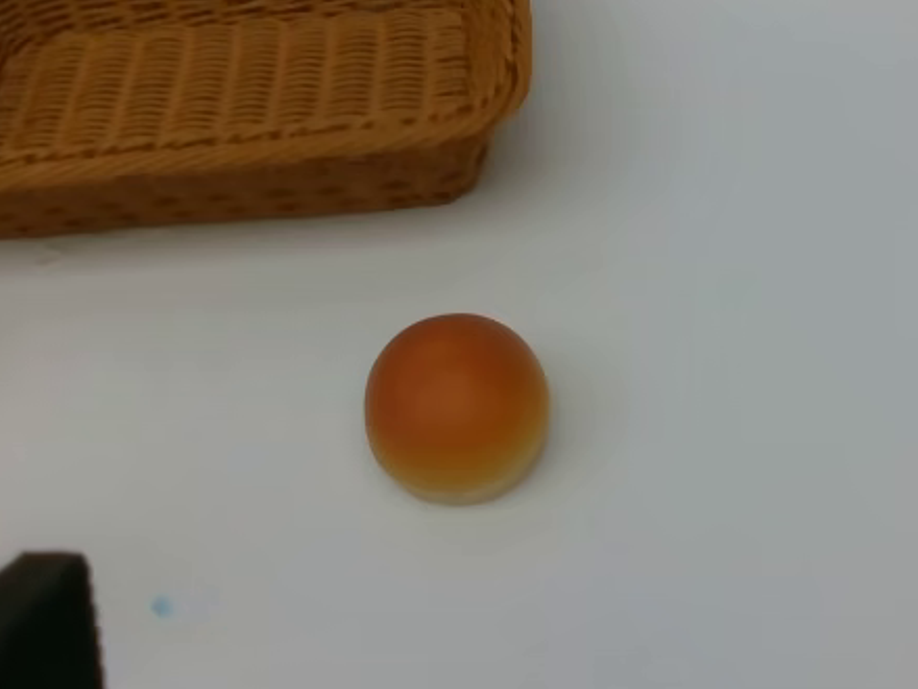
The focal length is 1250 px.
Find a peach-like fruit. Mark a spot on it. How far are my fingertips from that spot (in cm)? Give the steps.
Where the fingertips would meet: at (539, 608), depth ≈ 12.0 cm
Peach-like fruit: at (457, 408), depth ≈ 41.6 cm
Forward = object depth - fingertip depth = 41.6 - 12.0 = 29.6 cm
Right of the fingertips ≈ -1.5 cm
Down from the fingertips ≈ 1.0 cm
Distance = sqrt(forward^2 + right^2 + down^2) = sqrt(29.6^2 + (-1.5)^2 + 1.0^2) = 29.7 cm
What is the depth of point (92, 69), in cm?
62.6
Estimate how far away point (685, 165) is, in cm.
54.3
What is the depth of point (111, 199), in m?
0.527
